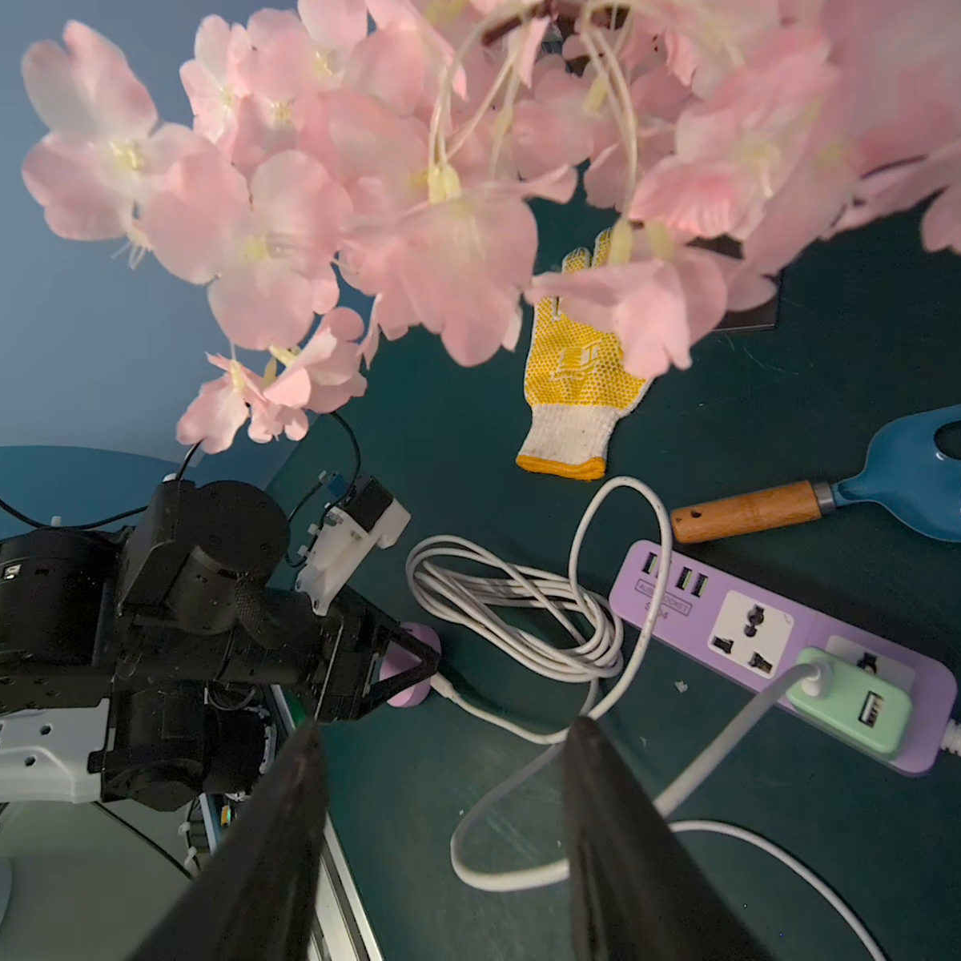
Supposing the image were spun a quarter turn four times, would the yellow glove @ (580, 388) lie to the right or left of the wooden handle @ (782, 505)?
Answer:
Left.
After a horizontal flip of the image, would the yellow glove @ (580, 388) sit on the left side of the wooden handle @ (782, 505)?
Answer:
No.
